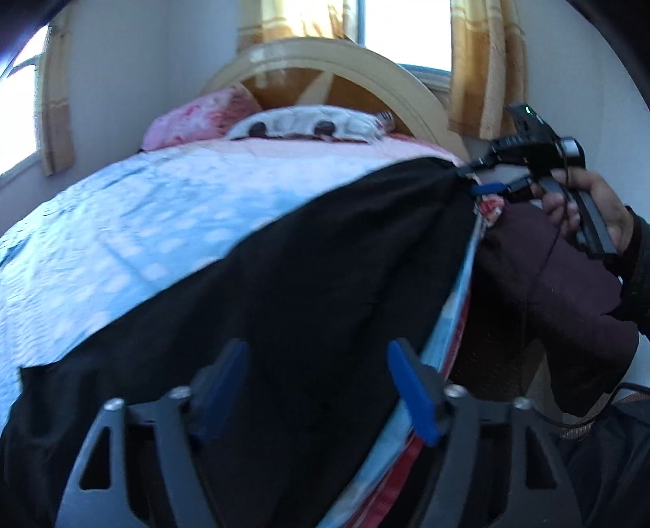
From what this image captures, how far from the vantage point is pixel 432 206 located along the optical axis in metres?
0.262

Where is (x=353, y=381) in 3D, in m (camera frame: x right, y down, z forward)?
(0.024, 0.067, 0.148)

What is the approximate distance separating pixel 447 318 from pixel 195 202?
39.1 centimetres

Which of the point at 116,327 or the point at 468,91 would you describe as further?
the point at 468,91

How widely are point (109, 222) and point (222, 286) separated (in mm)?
331

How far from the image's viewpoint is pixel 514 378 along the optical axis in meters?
0.360

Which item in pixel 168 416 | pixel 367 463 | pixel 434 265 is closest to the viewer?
pixel 168 416

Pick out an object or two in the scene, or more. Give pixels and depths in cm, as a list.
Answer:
- pillows [195,118]: 86.8 cm
- bed cover [142,228]: 30.2 cm

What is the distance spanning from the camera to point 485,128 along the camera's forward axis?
569 mm

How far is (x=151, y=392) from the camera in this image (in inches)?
5.00

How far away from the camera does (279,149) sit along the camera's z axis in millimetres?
632

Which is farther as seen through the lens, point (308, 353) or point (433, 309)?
point (433, 309)

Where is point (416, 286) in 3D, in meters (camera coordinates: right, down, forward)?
(0.086, 0.008, 0.202)

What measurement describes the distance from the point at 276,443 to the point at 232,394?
0.189 ft

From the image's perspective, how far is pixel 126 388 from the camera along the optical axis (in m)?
0.125

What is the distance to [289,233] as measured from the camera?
228mm

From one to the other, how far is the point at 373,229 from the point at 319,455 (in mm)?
206

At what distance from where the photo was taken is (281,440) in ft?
0.383
